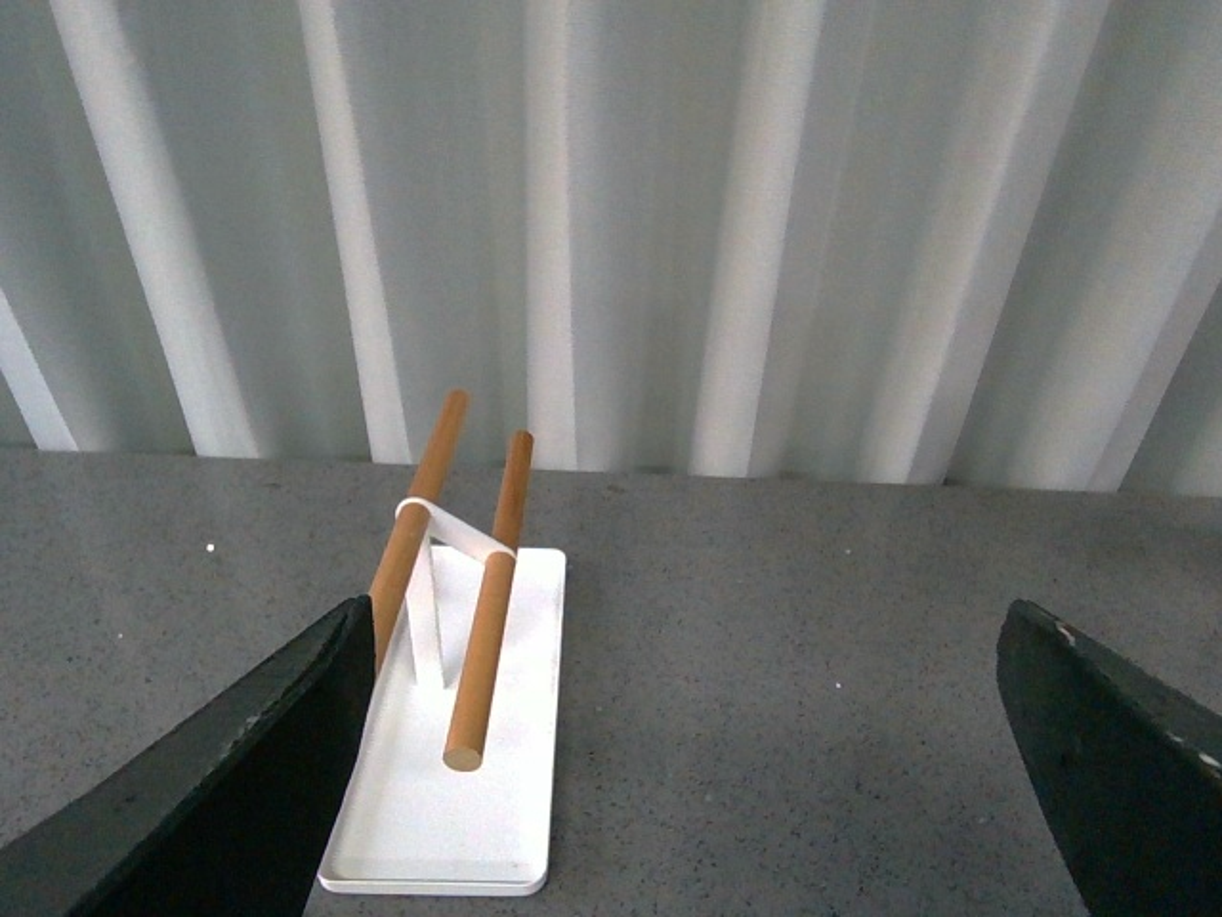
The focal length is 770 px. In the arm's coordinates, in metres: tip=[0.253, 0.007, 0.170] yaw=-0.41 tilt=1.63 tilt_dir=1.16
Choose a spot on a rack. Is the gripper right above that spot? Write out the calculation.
Rack: pixel (449, 805)
Where the gripper would land: below the picture
Error right in the picture ≈ -0.085 m
Error up in the picture ≈ 0.192 m
Picture right, in the arm's axes = (cos(yaw), sin(yaw)) = (cos(-0.41), sin(-0.41)) = (0.917, -0.399)
Picture up, in the arm's axes = (-sin(yaw), cos(yaw)) = (0.399, 0.917)
Move = error right · picture right + error up · picture up = -0.085 · (0.917, -0.399) + 0.192 · (0.399, 0.917) = (-0.001, 0.210) m
Target = tip + move = (0.253, 0.007) + (-0.001, 0.210) = (0.252, 0.217) m
Length of the move = √((-0.001)² + 0.210²) = 0.210 m
Lined up (within 0.02 m)? 0.210 ≥ 0.02, so no
